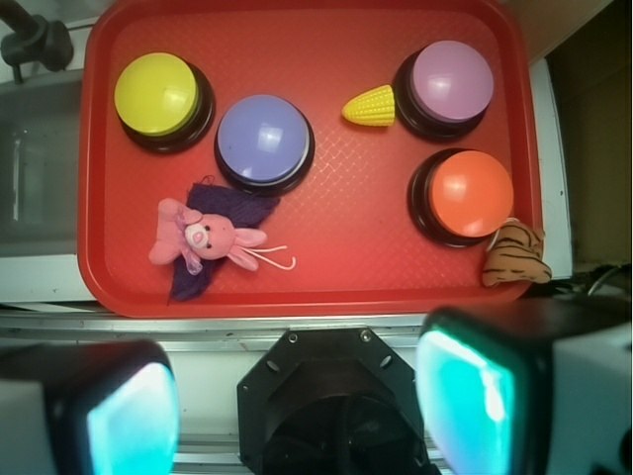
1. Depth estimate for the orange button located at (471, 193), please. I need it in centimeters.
Approximately 25.9 centimeters.
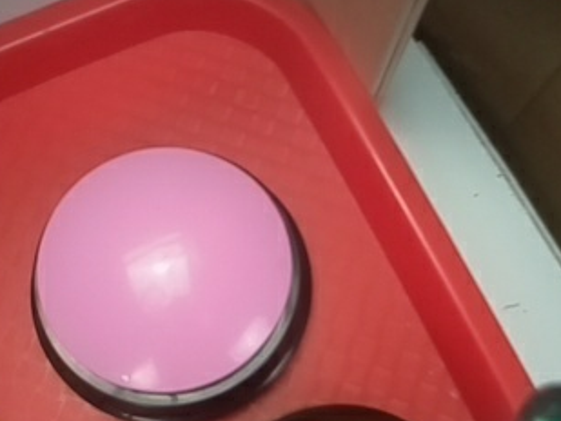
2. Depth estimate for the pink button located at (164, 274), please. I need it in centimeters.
Approximately 16.1 centimeters.
